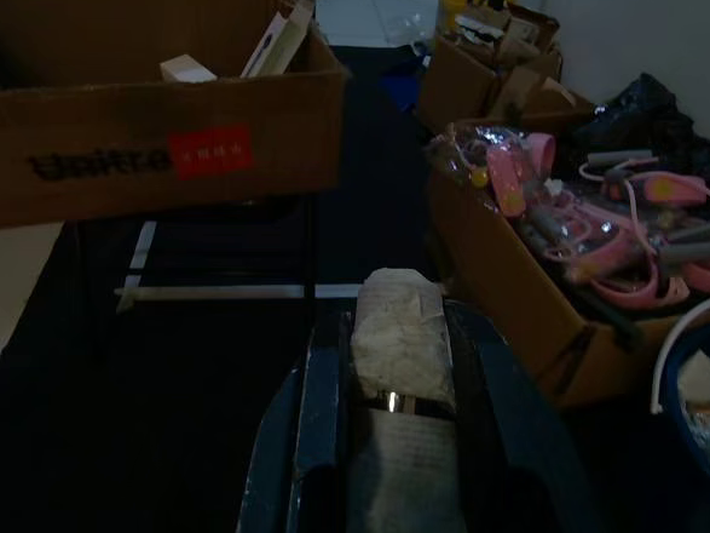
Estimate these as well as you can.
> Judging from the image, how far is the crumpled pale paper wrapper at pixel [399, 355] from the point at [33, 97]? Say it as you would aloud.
Twenty-one inches.
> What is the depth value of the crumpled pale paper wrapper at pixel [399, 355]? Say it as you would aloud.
Three inches.
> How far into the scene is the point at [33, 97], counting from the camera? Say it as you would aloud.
Nineteen inches.
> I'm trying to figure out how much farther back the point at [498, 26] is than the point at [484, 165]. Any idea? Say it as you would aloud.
Sixteen inches.
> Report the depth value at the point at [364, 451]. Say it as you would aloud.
Three inches.
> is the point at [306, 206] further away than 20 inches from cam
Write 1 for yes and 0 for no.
1
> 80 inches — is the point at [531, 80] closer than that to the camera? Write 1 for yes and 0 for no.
1
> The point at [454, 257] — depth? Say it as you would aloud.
Thirty-seven inches.
